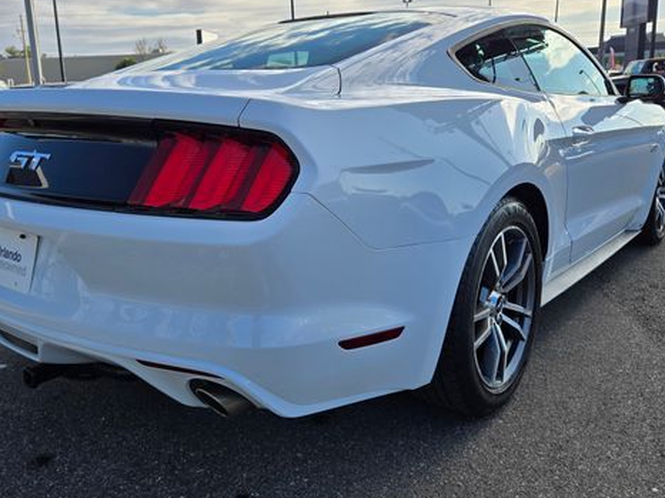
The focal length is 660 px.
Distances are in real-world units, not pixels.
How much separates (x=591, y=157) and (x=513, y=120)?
889mm

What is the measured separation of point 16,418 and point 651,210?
3976 mm

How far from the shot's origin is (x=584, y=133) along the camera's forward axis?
3.07 meters

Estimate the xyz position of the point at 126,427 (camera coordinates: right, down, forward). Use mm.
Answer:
(-752, 648, 2397)

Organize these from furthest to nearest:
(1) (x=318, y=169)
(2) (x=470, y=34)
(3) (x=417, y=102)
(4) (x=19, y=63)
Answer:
(4) (x=19, y=63) → (2) (x=470, y=34) → (3) (x=417, y=102) → (1) (x=318, y=169)

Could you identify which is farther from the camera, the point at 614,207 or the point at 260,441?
the point at 614,207

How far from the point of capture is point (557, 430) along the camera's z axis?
2414 millimetres

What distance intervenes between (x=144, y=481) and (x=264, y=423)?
50 centimetres

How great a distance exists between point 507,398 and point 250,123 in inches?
59.6

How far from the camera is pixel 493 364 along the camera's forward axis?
8.21 feet

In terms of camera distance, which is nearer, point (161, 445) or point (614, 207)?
point (161, 445)

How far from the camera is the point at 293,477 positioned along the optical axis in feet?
7.00

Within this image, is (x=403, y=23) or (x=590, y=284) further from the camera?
(x=590, y=284)

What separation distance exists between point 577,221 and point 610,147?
53cm

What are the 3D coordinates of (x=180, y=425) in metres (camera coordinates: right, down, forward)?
(-0.56, 0.64, 2.41)

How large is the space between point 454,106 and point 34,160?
1.36 meters

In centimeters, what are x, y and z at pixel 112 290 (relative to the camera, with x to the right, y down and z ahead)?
(-61, 11, 180)

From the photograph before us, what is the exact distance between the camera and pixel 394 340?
1.96 meters

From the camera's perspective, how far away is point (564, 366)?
2919 mm

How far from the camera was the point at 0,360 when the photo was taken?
2.93m

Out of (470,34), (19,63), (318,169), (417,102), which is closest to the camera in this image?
(318,169)

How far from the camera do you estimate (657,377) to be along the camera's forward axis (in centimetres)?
282

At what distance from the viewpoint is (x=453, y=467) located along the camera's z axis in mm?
2191
